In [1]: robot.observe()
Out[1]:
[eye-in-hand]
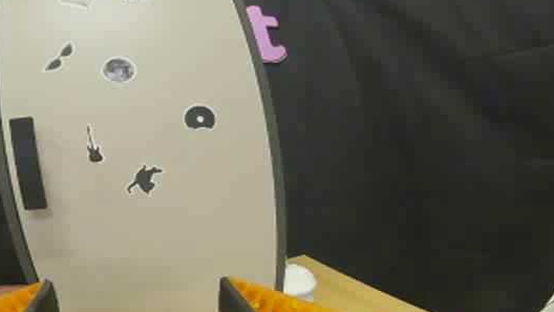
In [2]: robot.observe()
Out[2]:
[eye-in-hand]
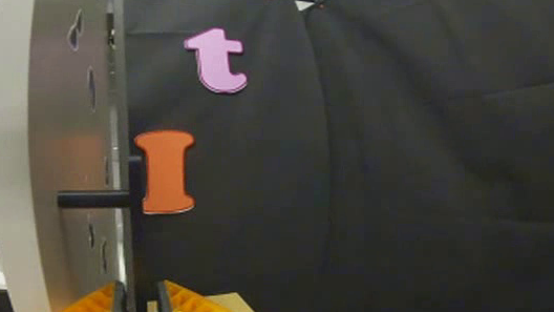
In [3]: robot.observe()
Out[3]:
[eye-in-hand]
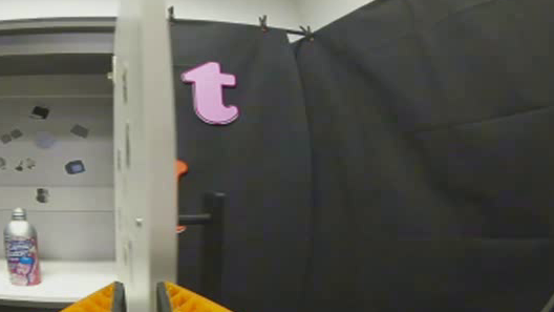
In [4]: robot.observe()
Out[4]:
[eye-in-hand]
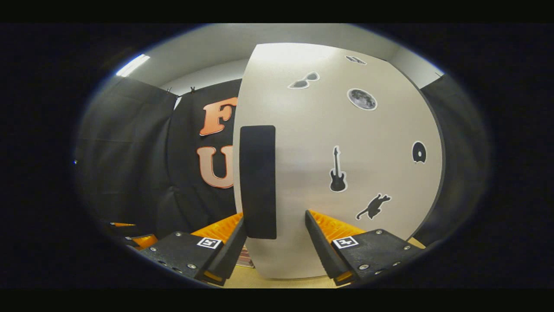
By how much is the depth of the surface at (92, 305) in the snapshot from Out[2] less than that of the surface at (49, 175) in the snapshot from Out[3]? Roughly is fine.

59 centimeters

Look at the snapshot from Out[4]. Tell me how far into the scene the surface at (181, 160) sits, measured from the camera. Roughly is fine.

about 70 centimeters

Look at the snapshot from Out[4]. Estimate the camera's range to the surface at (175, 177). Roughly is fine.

about 70 centimeters

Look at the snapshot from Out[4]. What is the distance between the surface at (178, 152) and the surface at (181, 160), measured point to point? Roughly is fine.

about 7 centimeters

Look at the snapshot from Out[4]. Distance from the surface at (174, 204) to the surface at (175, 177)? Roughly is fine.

about 28 centimeters

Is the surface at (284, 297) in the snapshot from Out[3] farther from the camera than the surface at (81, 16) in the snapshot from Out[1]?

yes

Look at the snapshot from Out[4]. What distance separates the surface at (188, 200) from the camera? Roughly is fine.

about 76 centimeters

